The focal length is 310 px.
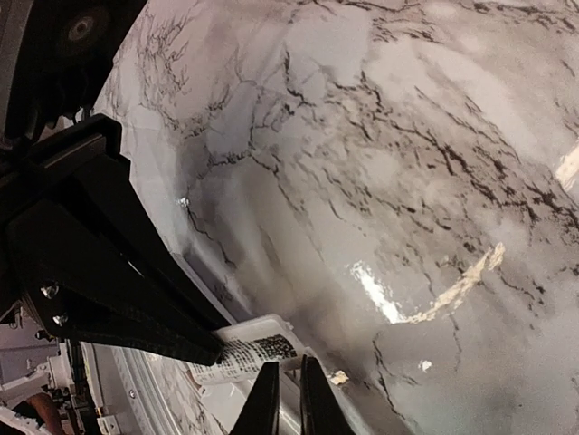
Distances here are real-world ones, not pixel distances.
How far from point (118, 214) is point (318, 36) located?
0.317 feet

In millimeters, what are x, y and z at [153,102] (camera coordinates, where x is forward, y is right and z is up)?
(221, -102, 88)

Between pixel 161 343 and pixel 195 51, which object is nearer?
pixel 161 343

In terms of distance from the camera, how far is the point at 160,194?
200mm

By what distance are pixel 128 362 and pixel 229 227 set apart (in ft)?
0.790

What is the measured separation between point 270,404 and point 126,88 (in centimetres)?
32.8

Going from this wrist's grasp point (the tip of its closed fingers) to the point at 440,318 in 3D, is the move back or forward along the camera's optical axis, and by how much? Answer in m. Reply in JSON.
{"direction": "back", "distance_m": 0.020}

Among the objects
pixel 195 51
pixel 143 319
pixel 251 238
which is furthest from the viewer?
pixel 195 51

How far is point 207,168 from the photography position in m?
0.156

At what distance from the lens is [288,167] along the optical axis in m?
0.115

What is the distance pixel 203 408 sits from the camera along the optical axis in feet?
0.542

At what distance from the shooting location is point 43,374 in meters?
0.695

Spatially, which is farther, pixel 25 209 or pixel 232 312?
pixel 232 312

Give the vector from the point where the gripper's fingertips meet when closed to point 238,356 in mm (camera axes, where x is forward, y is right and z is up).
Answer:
(4, -17, 4)

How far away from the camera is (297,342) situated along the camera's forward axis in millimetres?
92

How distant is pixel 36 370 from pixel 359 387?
1.100 metres

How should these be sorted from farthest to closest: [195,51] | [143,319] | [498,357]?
[195,51] → [143,319] → [498,357]

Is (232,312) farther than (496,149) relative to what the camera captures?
Yes

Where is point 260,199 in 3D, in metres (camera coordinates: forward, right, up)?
(0.126, -0.009, 0.006)

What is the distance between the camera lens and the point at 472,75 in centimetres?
6.7

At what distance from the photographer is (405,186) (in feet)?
0.270

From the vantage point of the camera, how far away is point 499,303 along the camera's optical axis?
0.062 meters

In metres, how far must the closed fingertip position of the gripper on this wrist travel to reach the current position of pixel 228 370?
0.023

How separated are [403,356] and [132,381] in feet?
0.971

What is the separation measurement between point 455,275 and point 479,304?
0.40 inches

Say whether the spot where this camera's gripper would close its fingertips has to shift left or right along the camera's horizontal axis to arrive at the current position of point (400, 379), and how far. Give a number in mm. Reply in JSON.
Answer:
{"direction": "right", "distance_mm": 33}

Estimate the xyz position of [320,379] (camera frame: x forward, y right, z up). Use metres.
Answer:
(0.078, 0.011, -0.046)
